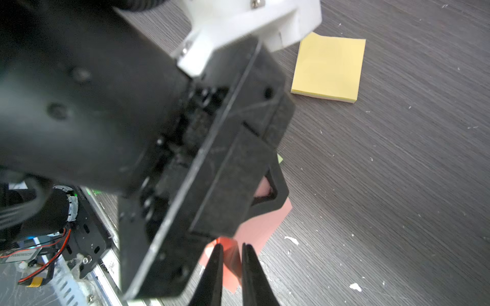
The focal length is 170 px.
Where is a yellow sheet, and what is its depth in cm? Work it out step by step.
Position in the image: (329, 63)
Edges: (296, 62), (360, 71)
Size in the image = sqrt((360 - 296)**2 + (71 - 62)**2) = 65 px
Actual size ~ 7.5 cm
Depth = focal length * actual size / size in the image = 170 * 7.5 / 65 = 19.6 cm
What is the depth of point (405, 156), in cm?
18.9
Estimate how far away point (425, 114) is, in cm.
19.0
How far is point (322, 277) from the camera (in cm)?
19.0
